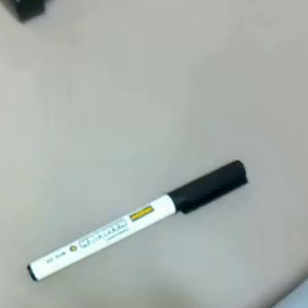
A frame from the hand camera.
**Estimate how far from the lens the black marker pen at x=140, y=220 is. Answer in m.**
0.247 m

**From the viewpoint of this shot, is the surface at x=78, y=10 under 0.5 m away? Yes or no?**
yes

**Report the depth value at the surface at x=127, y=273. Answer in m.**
0.244 m

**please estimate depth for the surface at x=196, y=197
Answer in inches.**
10.0 in

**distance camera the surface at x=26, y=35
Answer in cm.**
26.4 cm

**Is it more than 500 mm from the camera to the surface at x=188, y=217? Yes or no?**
no

